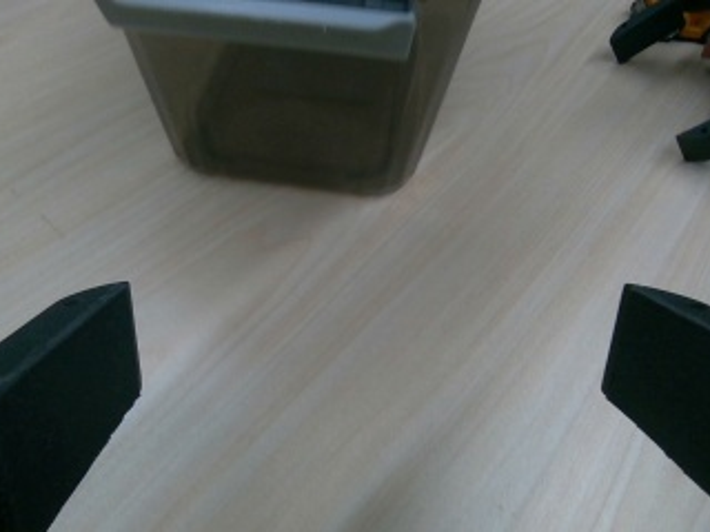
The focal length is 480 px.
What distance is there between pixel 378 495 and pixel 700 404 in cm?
11.5

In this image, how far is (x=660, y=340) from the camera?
77 millimetres

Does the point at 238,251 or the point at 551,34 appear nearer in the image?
the point at 238,251

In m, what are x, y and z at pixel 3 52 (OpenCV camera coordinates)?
(-0.221, -0.135, 0.286)

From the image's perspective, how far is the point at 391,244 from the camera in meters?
0.224

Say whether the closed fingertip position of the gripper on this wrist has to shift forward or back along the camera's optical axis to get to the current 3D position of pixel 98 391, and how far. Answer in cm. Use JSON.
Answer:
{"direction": "back", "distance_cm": 4.3}

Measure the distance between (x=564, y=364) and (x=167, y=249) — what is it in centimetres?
17.5

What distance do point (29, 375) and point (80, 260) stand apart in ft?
0.552

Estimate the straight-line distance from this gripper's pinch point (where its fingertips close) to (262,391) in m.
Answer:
0.086

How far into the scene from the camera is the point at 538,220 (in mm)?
242

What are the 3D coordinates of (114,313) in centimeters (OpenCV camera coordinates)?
(-3.9, 0.8, 7.5)

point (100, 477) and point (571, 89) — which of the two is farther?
point (571, 89)

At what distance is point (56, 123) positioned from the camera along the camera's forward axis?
25.2 cm

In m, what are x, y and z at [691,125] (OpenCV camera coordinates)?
(0.201, -0.085, 0.298)

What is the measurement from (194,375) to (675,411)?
0.152 meters

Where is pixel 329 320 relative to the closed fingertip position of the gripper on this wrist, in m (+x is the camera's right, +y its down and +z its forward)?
(-0.015, 0.016, 0.085)

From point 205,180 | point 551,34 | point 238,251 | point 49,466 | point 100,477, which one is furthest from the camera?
point 551,34

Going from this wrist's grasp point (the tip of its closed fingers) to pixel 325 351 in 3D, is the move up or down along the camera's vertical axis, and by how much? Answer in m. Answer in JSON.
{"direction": "down", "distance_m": 0.027}

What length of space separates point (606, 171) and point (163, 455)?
0.256 m

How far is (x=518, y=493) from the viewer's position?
0.167 m

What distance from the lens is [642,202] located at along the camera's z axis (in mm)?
256

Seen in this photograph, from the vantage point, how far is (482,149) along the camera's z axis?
269 millimetres

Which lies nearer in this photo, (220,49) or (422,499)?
(422,499)

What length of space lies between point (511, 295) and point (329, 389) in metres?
0.091

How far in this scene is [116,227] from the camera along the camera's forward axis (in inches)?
8.47

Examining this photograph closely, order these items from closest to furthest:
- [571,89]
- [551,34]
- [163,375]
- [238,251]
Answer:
[163,375], [238,251], [571,89], [551,34]

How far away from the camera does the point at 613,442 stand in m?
0.180
